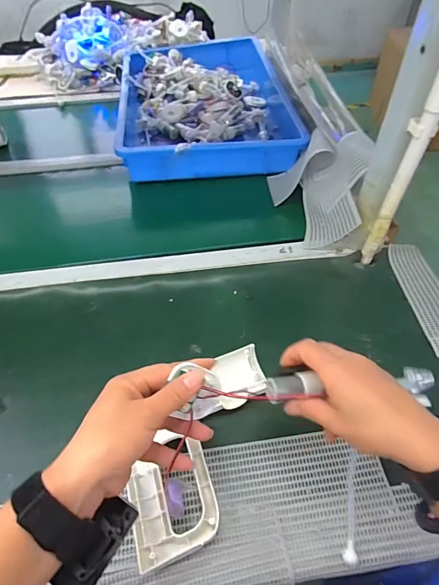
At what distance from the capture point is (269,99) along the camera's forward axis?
949mm

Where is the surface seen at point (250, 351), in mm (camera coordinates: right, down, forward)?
(42, 78, 491)

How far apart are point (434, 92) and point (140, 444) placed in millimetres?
473

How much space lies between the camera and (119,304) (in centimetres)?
56.5

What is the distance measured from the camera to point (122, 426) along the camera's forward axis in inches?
10.38

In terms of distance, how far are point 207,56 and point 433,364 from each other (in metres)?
0.951

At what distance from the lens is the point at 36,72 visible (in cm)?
112.2

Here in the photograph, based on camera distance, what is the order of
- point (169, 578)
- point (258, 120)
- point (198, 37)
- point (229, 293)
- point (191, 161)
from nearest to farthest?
point (169, 578) < point (229, 293) < point (191, 161) < point (258, 120) < point (198, 37)

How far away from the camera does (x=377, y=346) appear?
524 millimetres

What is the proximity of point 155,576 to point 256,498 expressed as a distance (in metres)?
0.123

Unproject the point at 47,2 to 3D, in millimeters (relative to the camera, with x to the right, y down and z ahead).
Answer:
(-682, -1152, 1476)

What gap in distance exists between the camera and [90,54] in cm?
106.0

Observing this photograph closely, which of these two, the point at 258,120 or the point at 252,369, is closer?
the point at 252,369

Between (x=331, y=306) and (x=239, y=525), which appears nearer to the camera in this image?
(x=239, y=525)

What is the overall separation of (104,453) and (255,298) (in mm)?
373

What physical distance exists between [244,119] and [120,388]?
0.762 m

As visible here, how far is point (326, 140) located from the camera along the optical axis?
67.6cm

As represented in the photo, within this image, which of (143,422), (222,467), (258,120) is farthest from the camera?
(258,120)

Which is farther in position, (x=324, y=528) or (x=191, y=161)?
(x=191, y=161)

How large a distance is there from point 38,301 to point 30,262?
964mm

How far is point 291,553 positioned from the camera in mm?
372

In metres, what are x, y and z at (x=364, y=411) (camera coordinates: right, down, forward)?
(0.113, 0.093, 0.290)

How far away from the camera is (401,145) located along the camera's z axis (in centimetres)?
48.1
